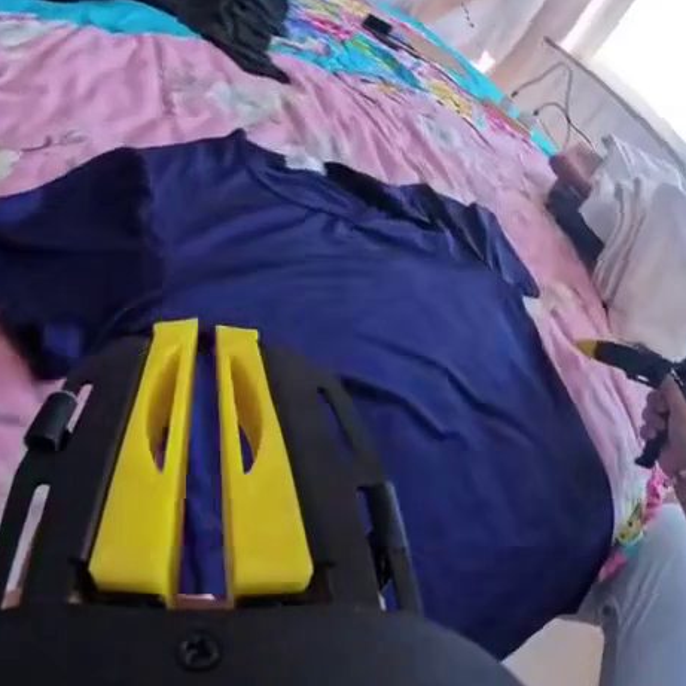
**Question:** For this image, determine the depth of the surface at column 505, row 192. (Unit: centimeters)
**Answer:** 84 cm

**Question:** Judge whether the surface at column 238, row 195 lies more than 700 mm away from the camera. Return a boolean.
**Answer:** False

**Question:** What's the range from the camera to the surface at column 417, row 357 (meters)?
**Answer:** 0.42 m

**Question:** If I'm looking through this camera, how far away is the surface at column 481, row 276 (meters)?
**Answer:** 0.59 m

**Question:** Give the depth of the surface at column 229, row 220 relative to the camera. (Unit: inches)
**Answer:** 15 in

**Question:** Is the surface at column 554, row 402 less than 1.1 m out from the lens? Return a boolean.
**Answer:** True

